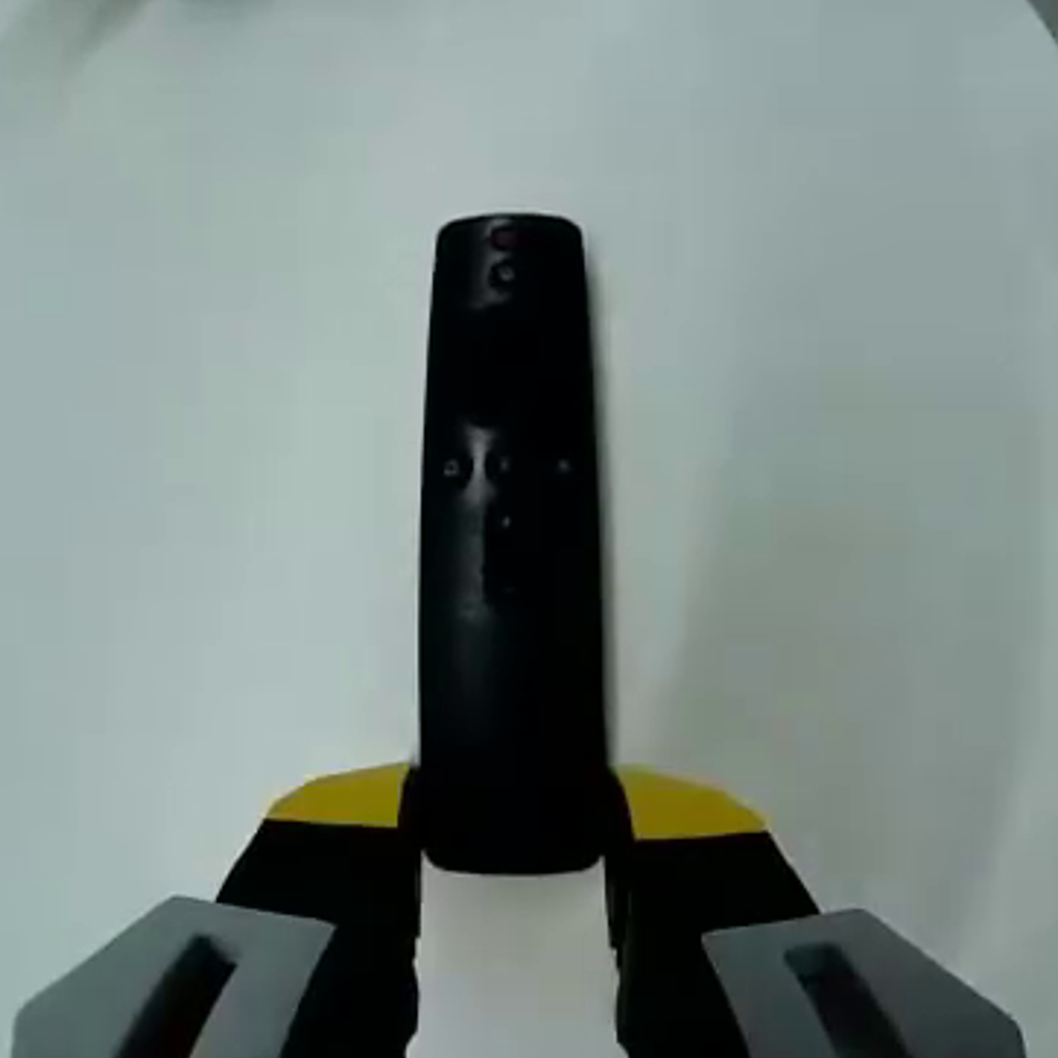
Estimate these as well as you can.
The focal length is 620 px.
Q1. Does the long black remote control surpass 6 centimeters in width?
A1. No.

